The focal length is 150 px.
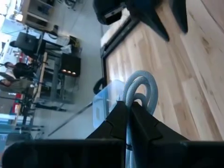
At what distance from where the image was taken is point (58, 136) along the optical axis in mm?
4140

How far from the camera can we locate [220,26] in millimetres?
357

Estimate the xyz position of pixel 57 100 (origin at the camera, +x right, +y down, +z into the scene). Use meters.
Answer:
(-1.395, 0.414, 3.891)

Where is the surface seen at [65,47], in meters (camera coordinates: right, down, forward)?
(-1.362, -1.086, 4.505)

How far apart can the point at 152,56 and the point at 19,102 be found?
434.6 cm

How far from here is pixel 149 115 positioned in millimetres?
81

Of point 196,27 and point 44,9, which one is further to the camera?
point 44,9

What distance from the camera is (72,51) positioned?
15.023ft

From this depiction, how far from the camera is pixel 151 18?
0.696 ft

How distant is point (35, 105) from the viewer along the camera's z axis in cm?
382.6

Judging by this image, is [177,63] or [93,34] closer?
[177,63]

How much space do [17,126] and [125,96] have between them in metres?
5.185

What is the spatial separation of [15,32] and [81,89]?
9.657ft

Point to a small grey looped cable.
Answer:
(140, 86)

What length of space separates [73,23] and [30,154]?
5.808 metres

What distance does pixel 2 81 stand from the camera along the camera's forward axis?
12.564 feet

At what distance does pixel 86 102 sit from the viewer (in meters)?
3.146

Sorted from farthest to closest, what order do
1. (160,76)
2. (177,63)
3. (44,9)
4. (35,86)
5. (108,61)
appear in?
(44,9) > (35,86) > (108,61) > (160,76) > (177,63)
